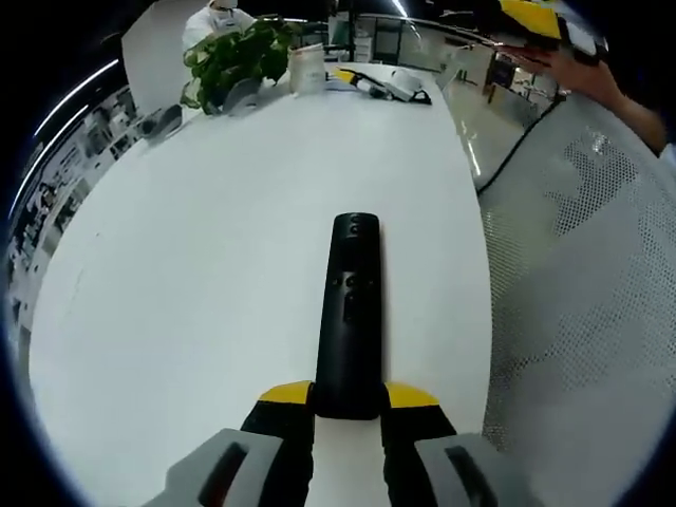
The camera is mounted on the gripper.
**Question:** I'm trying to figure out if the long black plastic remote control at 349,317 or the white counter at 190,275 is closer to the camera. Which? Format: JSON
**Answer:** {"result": "long black plastic remote control"}

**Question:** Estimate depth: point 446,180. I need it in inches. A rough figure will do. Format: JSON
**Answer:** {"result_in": 9}

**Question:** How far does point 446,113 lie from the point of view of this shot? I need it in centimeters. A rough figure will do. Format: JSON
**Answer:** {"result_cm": 37}

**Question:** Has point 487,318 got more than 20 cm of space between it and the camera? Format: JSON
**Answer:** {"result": false}

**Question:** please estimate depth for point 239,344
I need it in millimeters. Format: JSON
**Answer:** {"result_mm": 145}

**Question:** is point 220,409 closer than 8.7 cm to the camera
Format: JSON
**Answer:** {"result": false}

